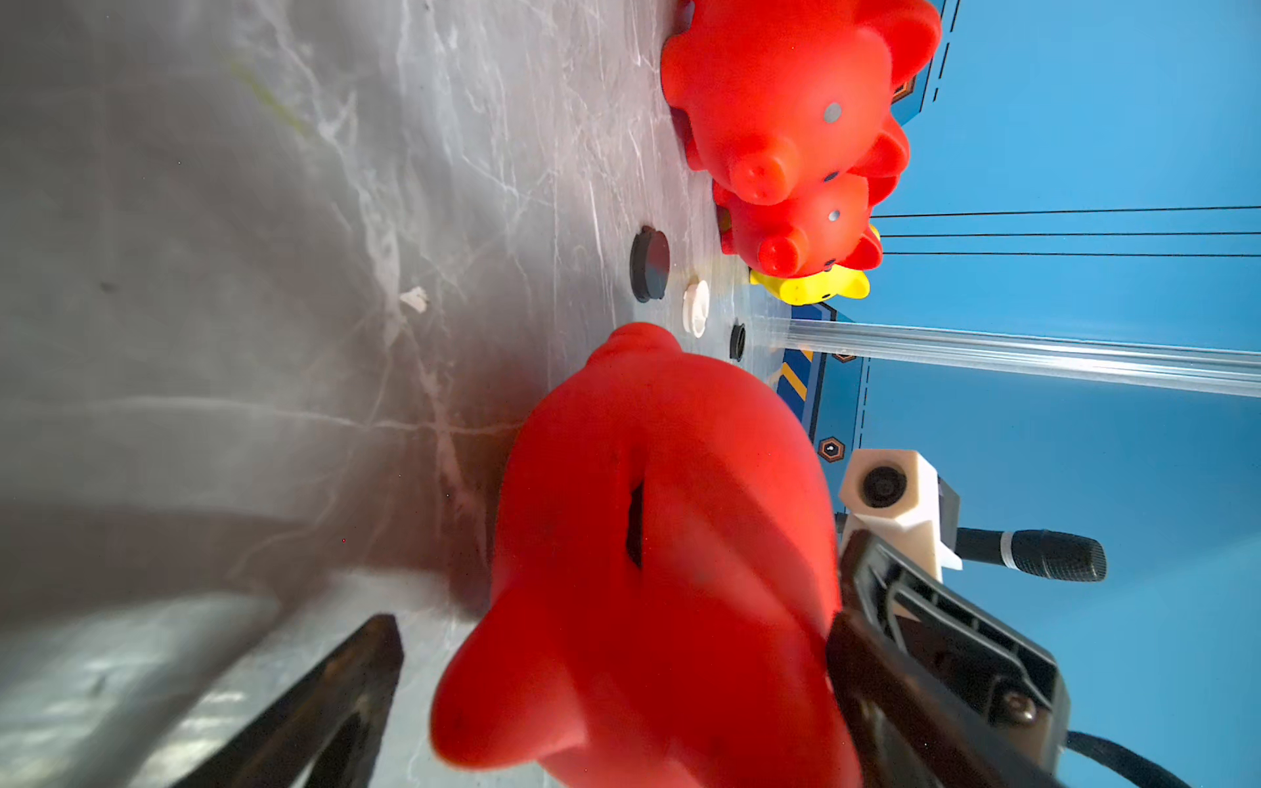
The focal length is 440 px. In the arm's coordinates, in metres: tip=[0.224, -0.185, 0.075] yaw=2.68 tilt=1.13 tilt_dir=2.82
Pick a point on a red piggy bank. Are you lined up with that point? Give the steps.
Red piggy bank: at (637, 668)
Where the gripper would land if lowered vertically: (414, 551)
Offset right in the image: about -0.006 m, ignoring height (the point only appears right of the landing spot because of the viewpoint)
Offset up in the image: about 0.001 m
Image right, in the arm's axes = (cos(yaw), sin(yaw)) = (cos(2.68), sin(2.68)) = (-0.895, 0.445)
Image up, in the arm's axes = (-sin(yaw), cos(yaw)) = (-0.445, -0.895)
Move = offset right * image right + offset up * image up = -0.006 * (-0.895, 0.445) + 0.001 * (-0.445, -0.895) = (0.005, -0.004) m
New position = tip + move = (0.224, -0.185) + (0.005, -0.004) = (0.229, -0.189) m
Distance to move = sqrt(0.005^2 + (-0.004)^2) = 0.006 m
Lined up (within 0.02 m)? 0.006 < 0.02, so yes
